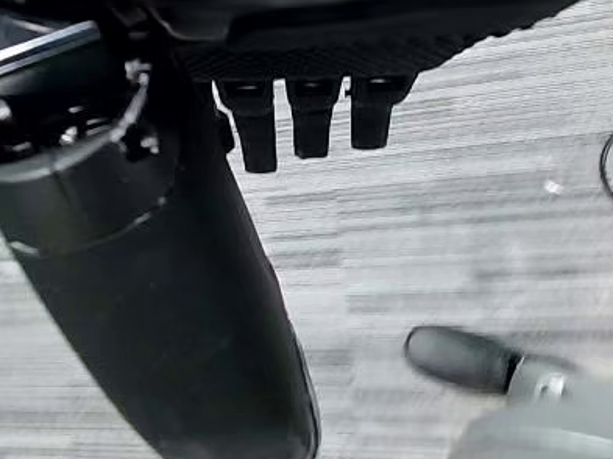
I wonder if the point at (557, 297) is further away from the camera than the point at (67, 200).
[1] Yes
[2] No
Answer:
[1]
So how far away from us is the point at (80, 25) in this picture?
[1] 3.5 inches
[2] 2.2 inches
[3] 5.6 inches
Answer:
[2]
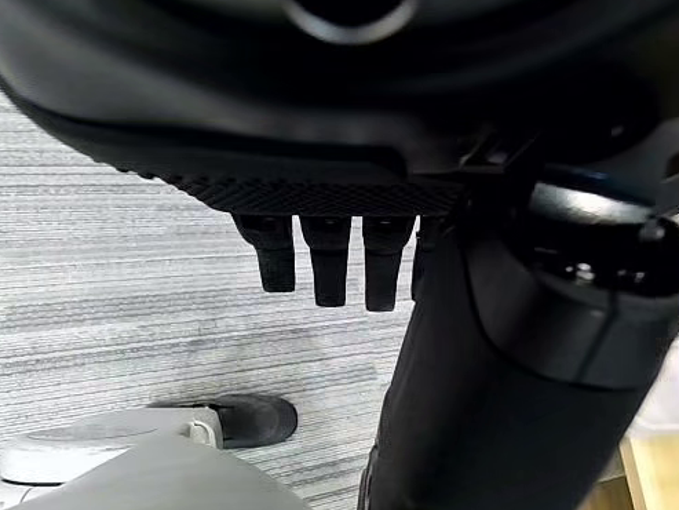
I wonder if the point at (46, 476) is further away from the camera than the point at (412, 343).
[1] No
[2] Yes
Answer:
[2]
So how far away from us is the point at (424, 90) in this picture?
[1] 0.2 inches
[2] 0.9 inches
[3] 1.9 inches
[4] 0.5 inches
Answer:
[3]
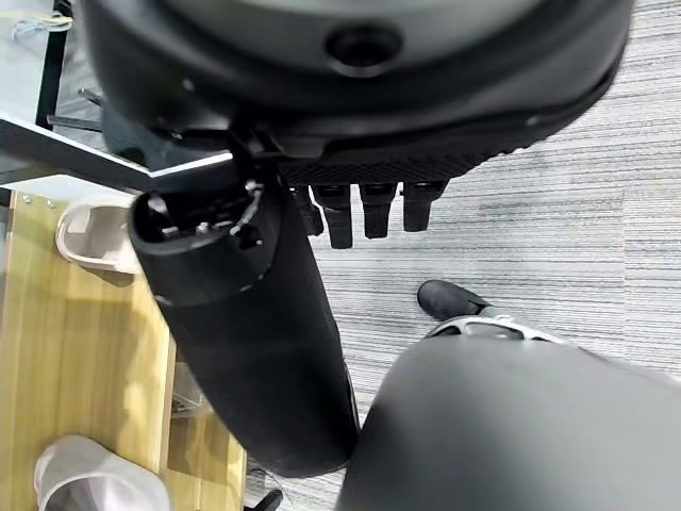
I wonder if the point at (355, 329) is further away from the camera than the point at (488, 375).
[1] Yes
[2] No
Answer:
[1]
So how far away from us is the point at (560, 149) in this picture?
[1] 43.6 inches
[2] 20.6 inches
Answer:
[2]
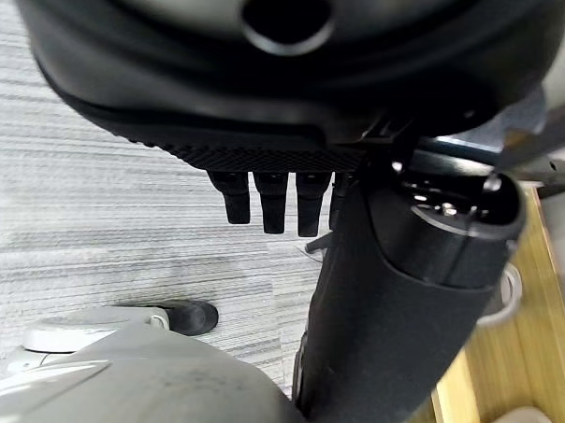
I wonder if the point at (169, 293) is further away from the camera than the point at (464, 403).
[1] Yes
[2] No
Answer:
[1]
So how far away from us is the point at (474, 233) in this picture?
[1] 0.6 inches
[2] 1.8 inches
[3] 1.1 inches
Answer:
[2]
